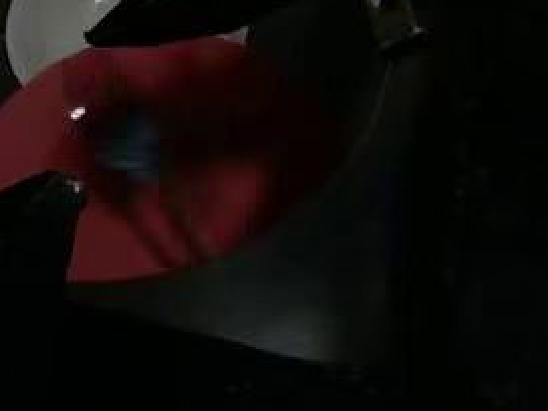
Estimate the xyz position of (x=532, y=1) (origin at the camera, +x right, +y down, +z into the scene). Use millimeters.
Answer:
(73, -58, 225)

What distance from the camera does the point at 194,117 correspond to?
371 mm

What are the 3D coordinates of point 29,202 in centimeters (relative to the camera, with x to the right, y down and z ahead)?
(-2.9, -0.1, 9.6)

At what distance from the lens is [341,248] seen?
8.61 inches

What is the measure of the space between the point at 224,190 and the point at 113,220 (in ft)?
0.16

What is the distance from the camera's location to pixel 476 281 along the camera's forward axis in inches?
7.36

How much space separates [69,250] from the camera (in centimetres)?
10.7

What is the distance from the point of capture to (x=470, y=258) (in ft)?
0.63

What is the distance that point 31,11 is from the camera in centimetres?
49.3

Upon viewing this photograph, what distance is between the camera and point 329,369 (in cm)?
16.1

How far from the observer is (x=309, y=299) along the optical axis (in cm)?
21.1

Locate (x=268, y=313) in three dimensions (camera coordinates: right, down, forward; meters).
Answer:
(-0.002, 0.026, 0.210)

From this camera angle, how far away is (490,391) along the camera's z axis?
163 mm

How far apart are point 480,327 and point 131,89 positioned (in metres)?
0.24

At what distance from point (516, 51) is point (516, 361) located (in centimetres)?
9.2
